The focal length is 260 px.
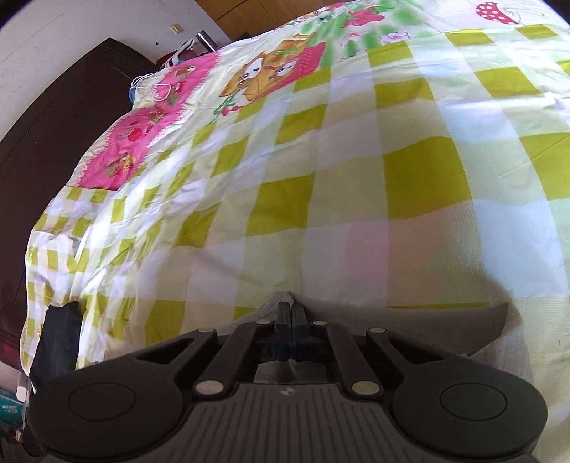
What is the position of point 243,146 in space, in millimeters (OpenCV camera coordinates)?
(-54, -124, 311)

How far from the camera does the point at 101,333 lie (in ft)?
0.97

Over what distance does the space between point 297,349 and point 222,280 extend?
123mm

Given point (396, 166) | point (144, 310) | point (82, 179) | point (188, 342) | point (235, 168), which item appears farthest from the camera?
point (82, 179)

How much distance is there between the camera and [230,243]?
21.8 centimetres

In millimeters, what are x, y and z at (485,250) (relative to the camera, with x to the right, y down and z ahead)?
(102, 2, 109)

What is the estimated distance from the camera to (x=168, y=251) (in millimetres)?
273

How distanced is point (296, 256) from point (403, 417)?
134 millimetres

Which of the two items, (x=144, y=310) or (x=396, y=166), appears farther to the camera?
(x=144, y=310)

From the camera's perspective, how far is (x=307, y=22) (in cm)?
58.3

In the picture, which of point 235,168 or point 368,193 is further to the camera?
point 235,168

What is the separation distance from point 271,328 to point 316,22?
2.630ft

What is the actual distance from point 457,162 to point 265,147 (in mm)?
195

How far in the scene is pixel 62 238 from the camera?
0.53m

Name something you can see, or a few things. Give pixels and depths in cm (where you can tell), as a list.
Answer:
- green-and-white checked bedsheet (356, 185): 17.8 cm
- dark headboard (64, 106)

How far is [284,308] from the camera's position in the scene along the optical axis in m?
0.12

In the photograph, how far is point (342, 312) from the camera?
0.14 m

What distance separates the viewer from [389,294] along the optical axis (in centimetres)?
12.9
